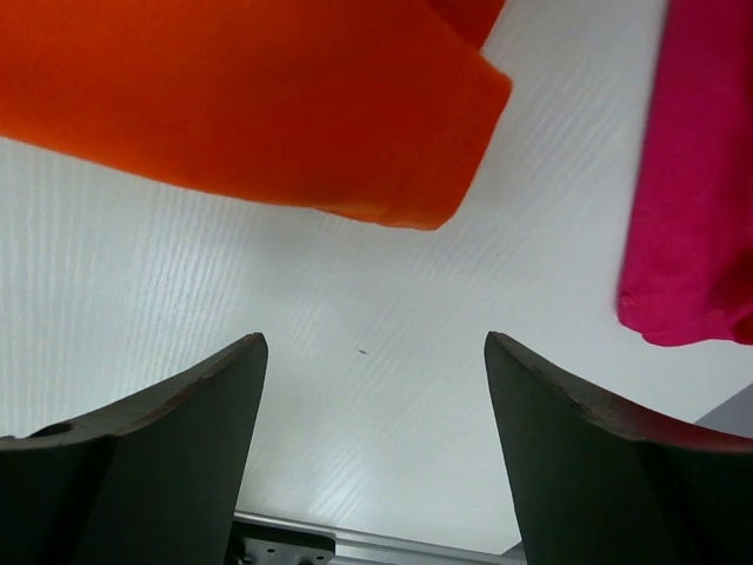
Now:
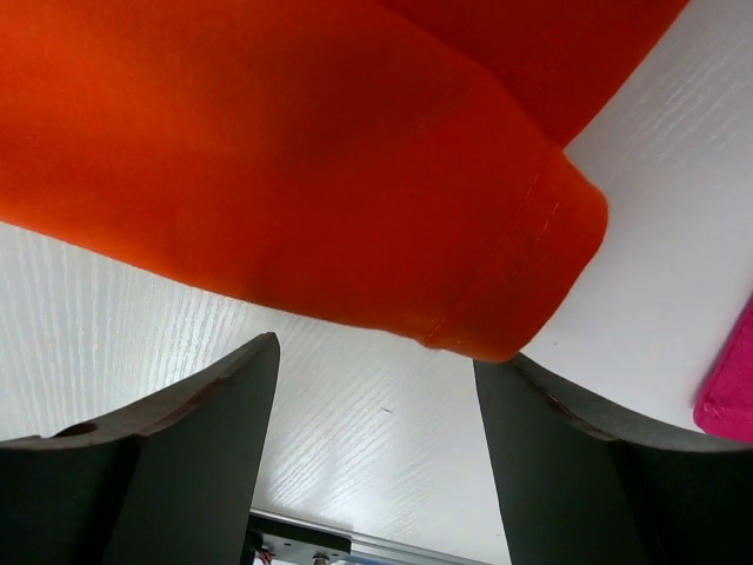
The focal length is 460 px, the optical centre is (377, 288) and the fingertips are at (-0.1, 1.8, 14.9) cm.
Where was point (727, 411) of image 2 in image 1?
[639, 298]
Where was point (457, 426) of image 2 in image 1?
[427, 362]
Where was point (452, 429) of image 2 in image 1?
[425, 363]
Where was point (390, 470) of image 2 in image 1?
[371, 432]
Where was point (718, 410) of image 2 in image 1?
[632, 300]
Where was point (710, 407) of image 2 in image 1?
[626, 300]
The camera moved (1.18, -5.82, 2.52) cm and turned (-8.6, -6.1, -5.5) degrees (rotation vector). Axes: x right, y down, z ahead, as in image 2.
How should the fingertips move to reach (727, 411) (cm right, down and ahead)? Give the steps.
Match in image 1: (639, 298)
Lens distortion: small
Without the rotation = (639, 298) rotated by (8.6, 6.1, 5.5) degrees = (711, 256)
Disparity in y = 256 − 411 = -155 px
Pixels from centre = 256 − 288 = -32 px
Depth = (focal length × move down − pixels from centre × move ahead) ÷ disparity = (460 × (-5.82) − (-32) × 2.52) ÷ (-155) = (-2677.2 − (-80.64)) ÷ (-155) = -2596.56 ÷ (-155) = 16.8 cm
Right of the camera = (x − centre x) × depth ÷ focal length = (727 − 377) × 16.8 ÷ 460 = 12.8 cm
Down from the camera = (y − centre y) × depth ÷ focal length = (411 − 288) × 16.8 ÷ 460 = 4.5 cm
Offset = (right, down, depth) − fingertips = (12.8, 4.5, 16.8) − (-0.1, 1.8, 14.9) = (12.9, 2.7, 1.9) cm
If I closed now, would that point be between the fingertips? no
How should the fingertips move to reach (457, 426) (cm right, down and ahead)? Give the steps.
Match in image 1: (427, 362)
Lens distortion: small
Without the rotation = (427, 362) rotated by (8.6, 6.1, 5.5) degrees = (472, 300)
Disparity in y = 300 − 426 = -126 px
Pixels from centre = 300 − 288 = 12 px
Depth = (focal length × move down − pixels from centre × move ahead) ÷ disparity = (460 × (-5.82) − 12 × 2.52) ÷ (-126) = (-2677.2 − 30.24) ÷ (-126) = -2707.44 ÷ (-126) = 21.5 cm
Right of the camera = (x − centre x) × depth ÷ focal length = (457 − 377) × 21.5 ÷ 460 = 3.7 cm
Down from the camera = (y − centre y) × depth ÷ focal length = (426 − 288) × 21.5 ÷ 460 = 6.5 cm
Offset = (right, down, depth) − fingertips = (3.7, 6.5, 21.5) − (-0.1, 1.8, 14.9) = (3.8, 4.7, 6.6) cm
If I closed now, would that point be between the fingertips? no
